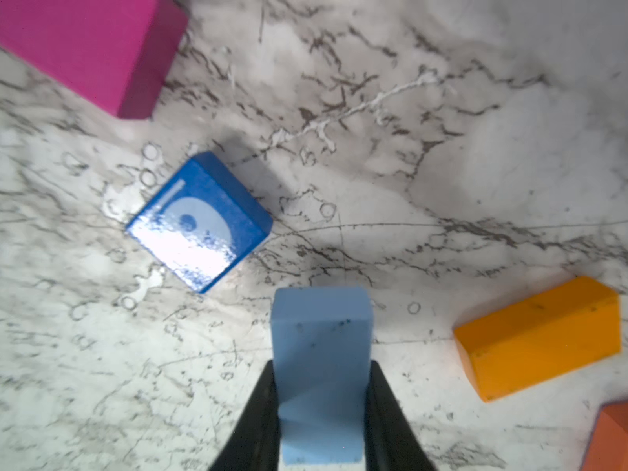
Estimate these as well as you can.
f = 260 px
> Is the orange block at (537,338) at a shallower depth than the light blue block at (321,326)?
no
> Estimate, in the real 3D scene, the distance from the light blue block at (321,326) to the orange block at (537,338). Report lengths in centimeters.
approximately 8.9cm
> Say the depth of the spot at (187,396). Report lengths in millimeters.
approximately 121mm
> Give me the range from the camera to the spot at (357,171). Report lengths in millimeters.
approximately 88mm
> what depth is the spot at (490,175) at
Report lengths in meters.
approximately 0.090m
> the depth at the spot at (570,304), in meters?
approximately 0.098m
